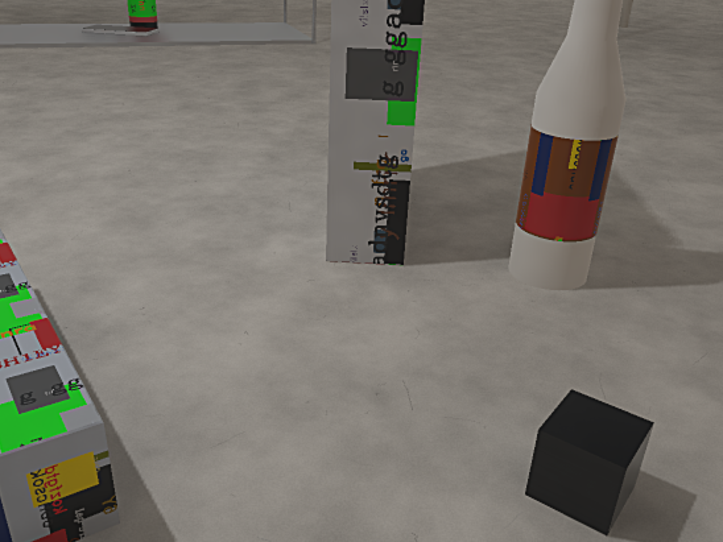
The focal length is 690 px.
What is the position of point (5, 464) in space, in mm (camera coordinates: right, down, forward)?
(-135, 74, 257)

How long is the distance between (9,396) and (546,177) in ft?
1.20

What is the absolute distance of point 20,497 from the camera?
26.6 centimetres

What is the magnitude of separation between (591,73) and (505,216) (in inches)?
8.23

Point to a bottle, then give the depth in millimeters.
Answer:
(573, 140), 469 millimeters

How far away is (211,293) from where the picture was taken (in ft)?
1.61

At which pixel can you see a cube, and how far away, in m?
(587, 459), 0.301 m

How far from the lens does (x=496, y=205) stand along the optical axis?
67.5cm

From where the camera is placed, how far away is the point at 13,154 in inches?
29.63

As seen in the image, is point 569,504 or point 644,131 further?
point 644,131

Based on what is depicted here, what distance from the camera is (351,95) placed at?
487 millimetres

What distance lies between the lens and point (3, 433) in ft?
0.87

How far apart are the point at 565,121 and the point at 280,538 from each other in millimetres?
325

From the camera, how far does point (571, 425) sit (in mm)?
315

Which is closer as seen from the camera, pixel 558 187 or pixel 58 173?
pixel 558 187

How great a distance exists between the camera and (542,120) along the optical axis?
47.9cm

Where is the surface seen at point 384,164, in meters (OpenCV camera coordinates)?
(0.017, -0.079, 0.509)

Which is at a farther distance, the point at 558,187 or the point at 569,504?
the point at 558,187

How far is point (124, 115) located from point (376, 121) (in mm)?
548
